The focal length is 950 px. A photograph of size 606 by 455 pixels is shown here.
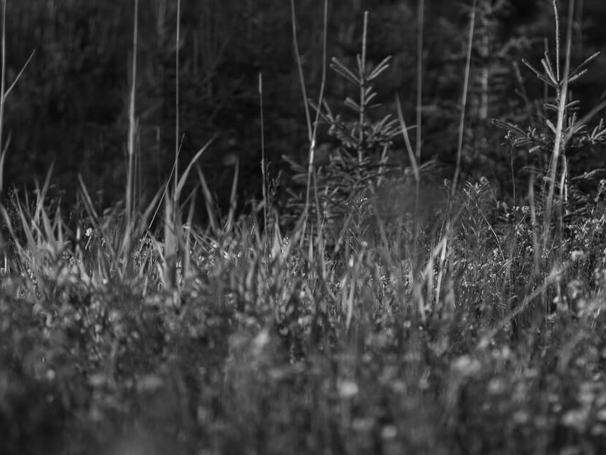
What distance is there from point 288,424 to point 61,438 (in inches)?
20.2

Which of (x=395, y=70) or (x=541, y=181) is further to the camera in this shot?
(x=395, y=70)

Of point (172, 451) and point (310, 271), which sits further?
point (310, 271)

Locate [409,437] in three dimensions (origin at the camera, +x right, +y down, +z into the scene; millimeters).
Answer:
(214, 419, 1903)

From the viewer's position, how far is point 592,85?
64.2ft

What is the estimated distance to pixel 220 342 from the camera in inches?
97.6

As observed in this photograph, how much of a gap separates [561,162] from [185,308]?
10.5 ft

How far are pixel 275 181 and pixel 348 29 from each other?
11004 mm

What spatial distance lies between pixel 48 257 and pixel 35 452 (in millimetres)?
1205

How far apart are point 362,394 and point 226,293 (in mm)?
841

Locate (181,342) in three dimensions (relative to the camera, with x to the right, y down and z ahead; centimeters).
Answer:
(-31, 29, 249)

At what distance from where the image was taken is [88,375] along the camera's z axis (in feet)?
8.49

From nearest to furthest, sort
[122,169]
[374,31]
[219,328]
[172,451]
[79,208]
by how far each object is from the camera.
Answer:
[172,451] < [219,328] < [79,208] < [122,169] < [374,31]

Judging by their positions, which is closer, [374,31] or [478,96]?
[478,96]

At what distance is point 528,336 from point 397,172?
4421 mm

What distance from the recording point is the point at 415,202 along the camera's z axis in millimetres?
4100

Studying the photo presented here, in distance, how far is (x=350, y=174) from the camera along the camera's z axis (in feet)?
16.1

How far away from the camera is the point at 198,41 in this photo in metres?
14.1

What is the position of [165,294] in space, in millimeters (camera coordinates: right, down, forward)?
(-382, 185, 2721)

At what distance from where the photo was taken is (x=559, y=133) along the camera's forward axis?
3.47 m

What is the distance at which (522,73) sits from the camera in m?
15.2

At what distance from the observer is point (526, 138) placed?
428 centimetres

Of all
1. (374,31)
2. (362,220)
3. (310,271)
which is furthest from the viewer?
(374,31)
